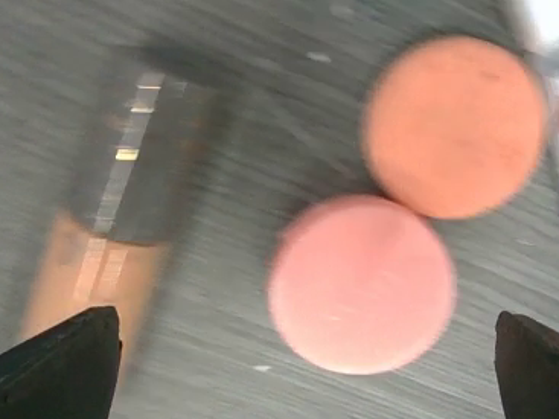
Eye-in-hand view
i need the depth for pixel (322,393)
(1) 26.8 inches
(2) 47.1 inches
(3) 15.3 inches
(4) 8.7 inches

4

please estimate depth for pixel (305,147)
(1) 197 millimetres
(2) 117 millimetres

1

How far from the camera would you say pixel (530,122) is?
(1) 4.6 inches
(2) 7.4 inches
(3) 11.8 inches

2

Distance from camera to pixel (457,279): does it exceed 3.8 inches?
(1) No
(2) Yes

2

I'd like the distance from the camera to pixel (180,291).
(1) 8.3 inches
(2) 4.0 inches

1

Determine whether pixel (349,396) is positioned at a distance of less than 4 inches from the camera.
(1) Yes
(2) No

2

